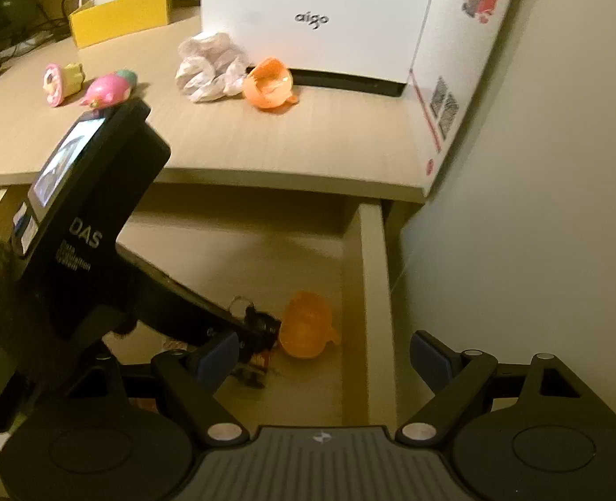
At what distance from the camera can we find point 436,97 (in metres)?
0.224

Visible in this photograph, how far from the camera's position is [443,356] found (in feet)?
0.297

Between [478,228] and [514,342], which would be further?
[478,228]

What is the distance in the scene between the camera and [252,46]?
27.3cm

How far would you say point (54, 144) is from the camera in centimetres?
24.3

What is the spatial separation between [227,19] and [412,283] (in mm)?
303

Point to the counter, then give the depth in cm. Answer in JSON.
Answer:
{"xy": [318, 135], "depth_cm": 25.8}

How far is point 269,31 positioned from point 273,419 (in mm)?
342

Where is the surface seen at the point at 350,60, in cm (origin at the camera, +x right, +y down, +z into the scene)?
(4.0, -19.0, 28.8)

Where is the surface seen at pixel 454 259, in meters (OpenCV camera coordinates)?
(0.099, 0.006, 0.206)

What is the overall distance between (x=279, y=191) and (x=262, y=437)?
345 mm

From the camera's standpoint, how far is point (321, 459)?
0.048 m

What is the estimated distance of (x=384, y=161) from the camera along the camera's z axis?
0.811 ft

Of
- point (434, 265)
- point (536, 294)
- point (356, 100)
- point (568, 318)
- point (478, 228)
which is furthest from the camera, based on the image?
point (356, 100)

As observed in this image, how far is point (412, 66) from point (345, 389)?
310 mm

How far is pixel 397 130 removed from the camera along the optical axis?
275 millimetres

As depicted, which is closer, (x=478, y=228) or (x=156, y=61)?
(x=478, y=228)

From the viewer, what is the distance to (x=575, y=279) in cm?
9.4
